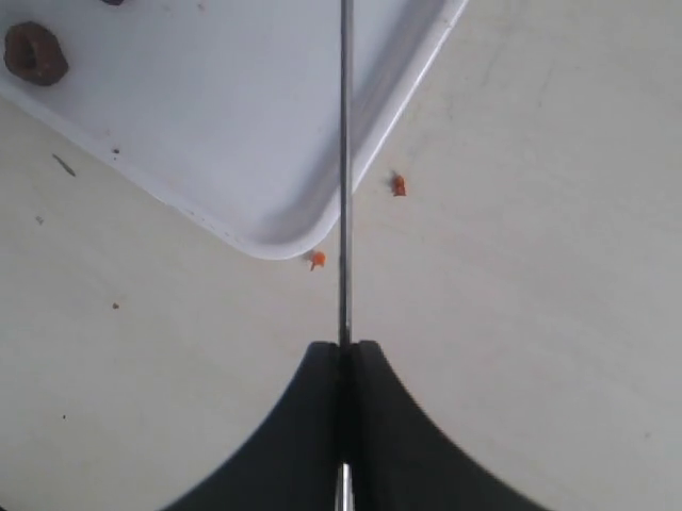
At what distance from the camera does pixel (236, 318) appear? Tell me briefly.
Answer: 241 millimetres, roughly.
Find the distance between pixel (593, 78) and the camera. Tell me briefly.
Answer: Depth: 182 millimetres.
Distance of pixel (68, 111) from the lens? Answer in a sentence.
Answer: The depth is 235 millimetres.
